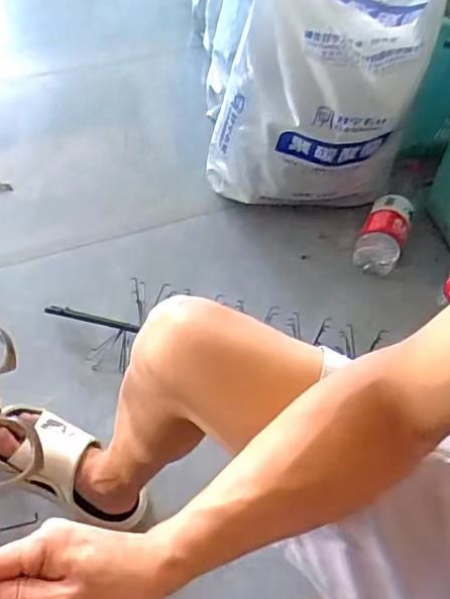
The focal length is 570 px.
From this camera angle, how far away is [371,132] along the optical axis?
100.9cm

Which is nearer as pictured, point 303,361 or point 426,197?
point 303,361

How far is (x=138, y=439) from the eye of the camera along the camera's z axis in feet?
1.929

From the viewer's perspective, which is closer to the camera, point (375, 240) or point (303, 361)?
point (303, 361)

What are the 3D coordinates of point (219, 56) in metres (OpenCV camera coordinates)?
(-0.016, -0.558, 1.367)

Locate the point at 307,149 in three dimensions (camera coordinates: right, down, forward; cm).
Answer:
(14.1, -25.8, 102.7)

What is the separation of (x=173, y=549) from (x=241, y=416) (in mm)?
119

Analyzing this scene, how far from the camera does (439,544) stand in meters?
0.444

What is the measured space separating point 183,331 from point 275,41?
2.018ft

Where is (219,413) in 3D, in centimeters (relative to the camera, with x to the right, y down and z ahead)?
(-0.5, 9.1, 44.9)

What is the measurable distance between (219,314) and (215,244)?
68.5 cm

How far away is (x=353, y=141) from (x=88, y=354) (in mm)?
578

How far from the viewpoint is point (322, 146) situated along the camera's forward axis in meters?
1.016

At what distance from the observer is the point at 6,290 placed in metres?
1.038

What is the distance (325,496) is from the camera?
0.395m

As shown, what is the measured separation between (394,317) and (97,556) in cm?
84.7

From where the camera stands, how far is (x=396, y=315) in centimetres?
108.5

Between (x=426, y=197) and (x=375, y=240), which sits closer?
(x=375, y=240)

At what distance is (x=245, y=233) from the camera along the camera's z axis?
3.813 ft

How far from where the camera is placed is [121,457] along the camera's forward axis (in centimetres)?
64.5

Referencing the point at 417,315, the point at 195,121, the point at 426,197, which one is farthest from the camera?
the point at 195,121

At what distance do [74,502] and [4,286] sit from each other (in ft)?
1.520

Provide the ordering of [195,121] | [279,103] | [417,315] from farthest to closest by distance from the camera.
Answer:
[195,121] > [417,315] > [279,103]
